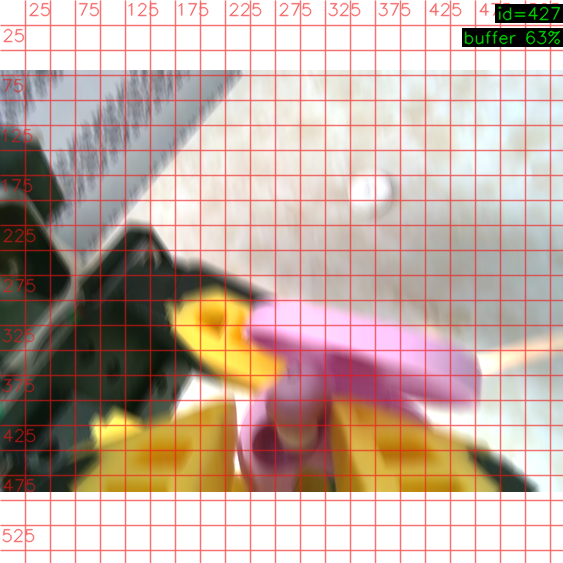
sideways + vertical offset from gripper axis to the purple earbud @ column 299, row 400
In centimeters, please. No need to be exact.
0 centimetres right / 1 centimetre up.
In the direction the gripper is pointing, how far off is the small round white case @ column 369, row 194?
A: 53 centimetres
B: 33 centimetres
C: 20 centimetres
B
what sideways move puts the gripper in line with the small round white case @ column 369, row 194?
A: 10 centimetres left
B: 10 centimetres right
B
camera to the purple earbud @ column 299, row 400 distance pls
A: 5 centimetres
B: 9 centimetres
B
